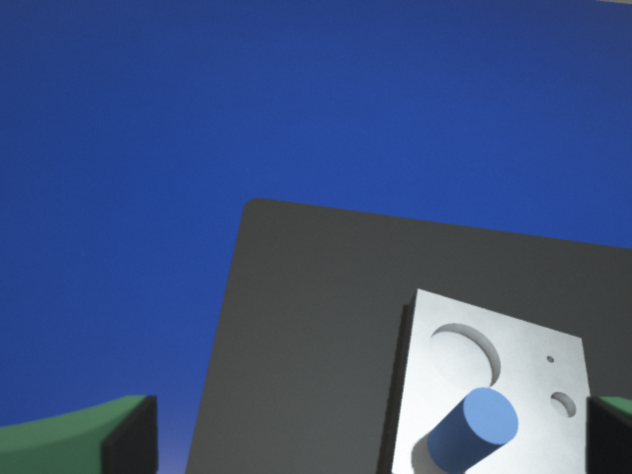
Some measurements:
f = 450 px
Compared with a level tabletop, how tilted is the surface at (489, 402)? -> 0 deg
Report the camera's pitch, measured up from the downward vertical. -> 42 deg
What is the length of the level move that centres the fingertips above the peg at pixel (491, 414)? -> 10.3 centimetres
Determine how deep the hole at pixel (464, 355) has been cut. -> 1.2 centimetres
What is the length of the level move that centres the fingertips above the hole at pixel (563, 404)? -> 19.1 centimetres
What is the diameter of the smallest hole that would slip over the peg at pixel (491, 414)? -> 2.8 centimetres
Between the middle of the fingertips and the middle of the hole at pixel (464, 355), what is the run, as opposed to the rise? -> 15.7 centimetres
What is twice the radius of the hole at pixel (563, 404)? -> 1.7 centimetres
